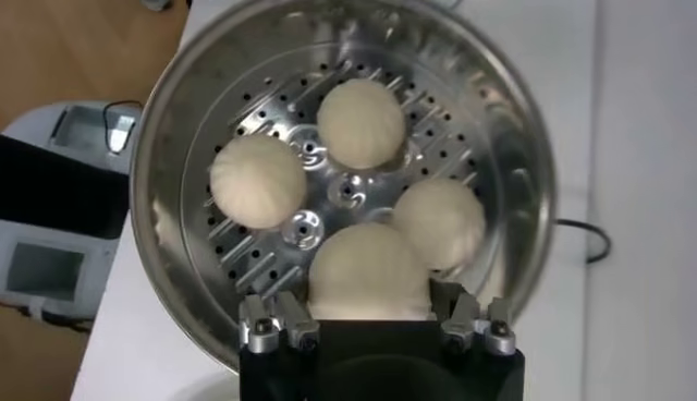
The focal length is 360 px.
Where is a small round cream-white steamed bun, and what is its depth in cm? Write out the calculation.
Position in the image: (257, 173)
Edge pixels: (210, 181), (305, 181)
Size in the image = 305 - 210 = 95 px
Physical size ≈ 7.3 cm
Depth = focal length · physical size / size in the image = 360 · 7.3 / 95 = 27.7 cm
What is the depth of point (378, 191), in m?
0.32
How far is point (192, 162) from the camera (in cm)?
30.6
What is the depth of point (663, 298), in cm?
46.6
